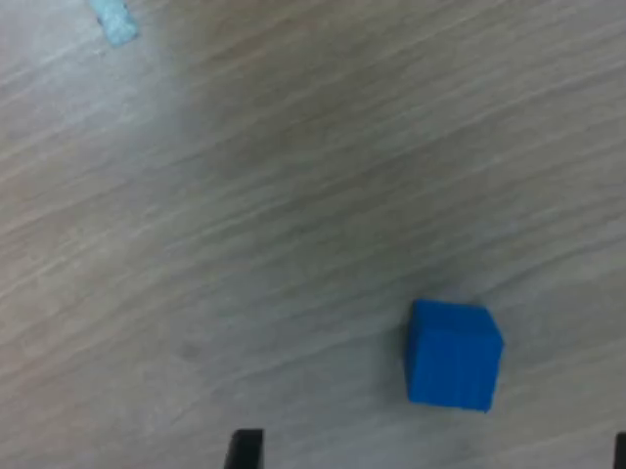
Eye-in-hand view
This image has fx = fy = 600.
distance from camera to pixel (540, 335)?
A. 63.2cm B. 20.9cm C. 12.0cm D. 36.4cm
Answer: B
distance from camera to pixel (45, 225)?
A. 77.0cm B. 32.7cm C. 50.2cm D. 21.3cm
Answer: D
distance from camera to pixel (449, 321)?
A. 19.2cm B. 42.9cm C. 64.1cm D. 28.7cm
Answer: A
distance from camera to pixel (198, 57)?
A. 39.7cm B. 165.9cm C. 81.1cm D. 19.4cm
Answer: D
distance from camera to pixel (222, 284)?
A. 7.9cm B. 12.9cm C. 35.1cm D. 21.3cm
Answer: D
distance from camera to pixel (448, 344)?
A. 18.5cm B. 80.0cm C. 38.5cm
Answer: A
